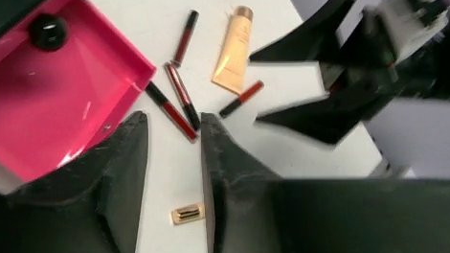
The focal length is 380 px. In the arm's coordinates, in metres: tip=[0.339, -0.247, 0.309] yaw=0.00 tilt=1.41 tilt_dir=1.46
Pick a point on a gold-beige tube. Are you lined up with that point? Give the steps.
Gold-beige tube: pixel (229, 72)
Spot straight below the gripper: (25, 213)
Offset right in the picture ~ 0.252 m
Offset up in the picture ~ 0.226 m
Picture right, in the arm's axes = (cos(yaw), sin(yaw)) = (cos(0.00), sin(0.00)) = (1.000, 0.000)
Picture up, in the arm's axes = (-sin(yaw), cos(yaw)) = (0.000, 1.000)
Move = offset right * picture right + offset up * picture up = 0.252 * (1.000, 0.000) + 0.226 * (0.000, 1.000) = (0.252, 0.226) m
New position = tip + move = (0.339, -0.247) + (0.252, 0.226) = (0.591, -0.021) m
Distance to move = sqrt(0.252**2 + 0.226**2) = 0.338 m
Lined up (within 0.02 m)? 0.338 >= 0.02, so no
